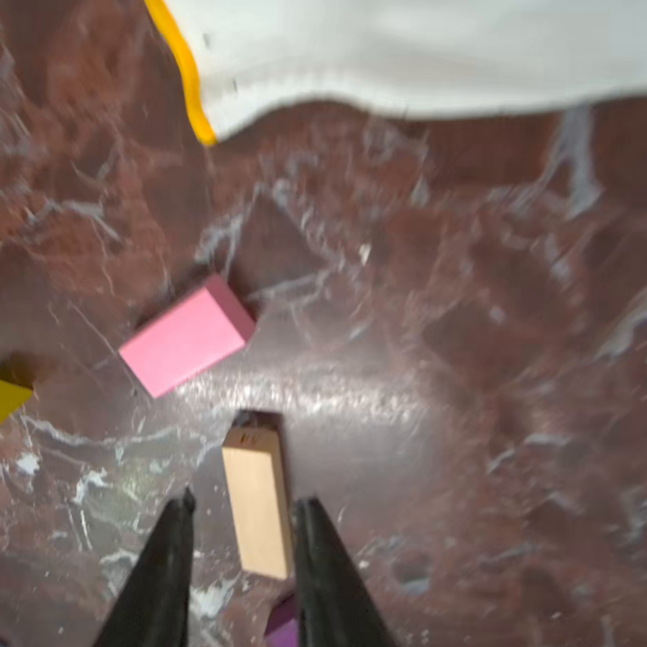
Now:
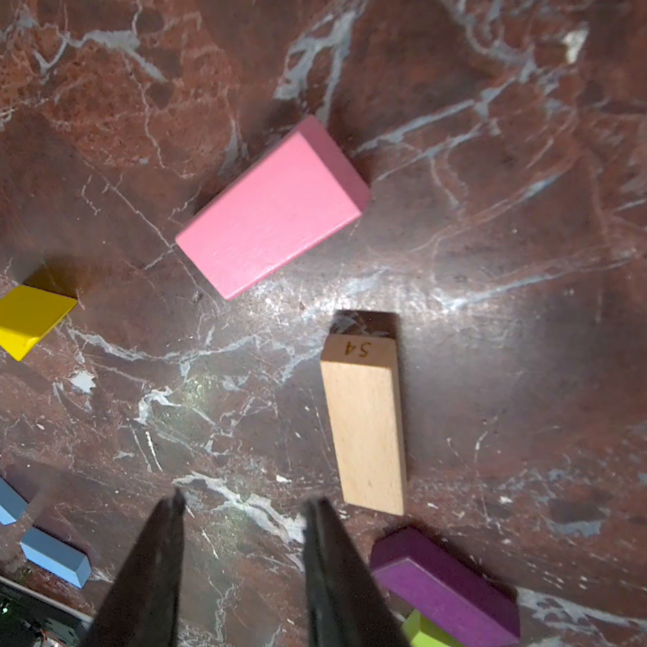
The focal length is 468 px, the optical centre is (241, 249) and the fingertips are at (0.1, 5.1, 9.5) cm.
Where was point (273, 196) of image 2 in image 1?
[190, 326]
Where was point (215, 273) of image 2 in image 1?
[147, 377]
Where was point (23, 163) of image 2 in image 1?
[3, 281]
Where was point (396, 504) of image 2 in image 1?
[282, 569]
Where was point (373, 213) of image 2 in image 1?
[259, 340]
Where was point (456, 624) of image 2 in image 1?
out of view
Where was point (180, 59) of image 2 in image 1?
[131, 228]
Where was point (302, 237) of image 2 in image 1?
[209, 355]
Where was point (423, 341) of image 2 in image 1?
[296, 434]
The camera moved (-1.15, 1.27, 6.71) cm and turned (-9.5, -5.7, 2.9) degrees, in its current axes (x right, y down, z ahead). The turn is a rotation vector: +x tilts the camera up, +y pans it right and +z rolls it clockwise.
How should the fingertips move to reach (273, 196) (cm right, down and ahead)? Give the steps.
Same point in image 1: (190, 326)
Lens distortion: small, but non-square pixels can throw off triangulation
Depth: about 14.1 cm
Right of the camera = (x - centre x) * depth / focal length = (273 - 241) * 14.1 / 468 = 1.0 cm
Down from the camera = (y - centre y) * depth / focal length = (196 - 249) * 14.1 / 468 = -1.6 cm
Offset = (right, down, depth) - fingertips = (1.0, -1.6, 14.1) - (0.1, 5.1, 9.5) = (0.9, -6.7, 4.6) cm
If I closed now, would that point be between the fingertips? no
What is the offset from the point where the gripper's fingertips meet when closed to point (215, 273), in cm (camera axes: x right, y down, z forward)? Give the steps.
Same point in image 1: (147, 377)
Lens distortion: small, but non-square pixels can throw off triangulation
Depth: about 16.5 cm
Right of the camera = (x - centre x) * depth / focal length = (215 - 241) * 16.5 / 468 = -0.9 cm
Down from the camera = (y - centre y) * depth / focal length = (273 - 249) * 16.5 / 468 = 0.8 cm
Offset = (right, down, depth) - fingertips = (-0.9, 0.8, 16.5) - (0.1, 5.1, 9.5) = (-1.0, -4.3, 7.0) cm
If I closed now, would that point be between the fingertips? no
